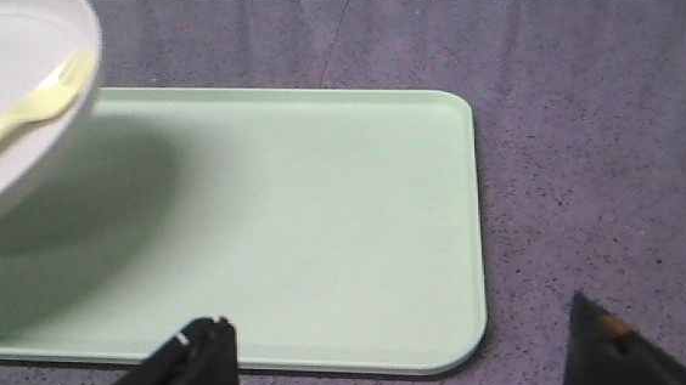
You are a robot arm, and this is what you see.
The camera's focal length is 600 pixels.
Query: Determine how far the end effector tips are from the plate near (x=46, y=18). [cm]
Result: approx 38.7cm
Query: How much should the hand move in the plane perpendicular to the gripper's axis to point right at the fork near (x=55, y=94)? [cm]
Result: Needs 19.7cm to the left and 0.1cm up to point at the fork near (x=55, y=94).
Query: What depth does the camera see the fork near (x=55, y=94) at? [cm]
Result: I'd estimate 35.2cm.
Query: What distance along the pointing axis separates the jaws from the light-green tray near (x=309, y=218)? [cm]
Result: 26.1cm.
Query: Which direction and how far sideways to align the fingertips with the light-green tray near (x=309, y=218)? [cm]
Result: 5.4cm to the left.
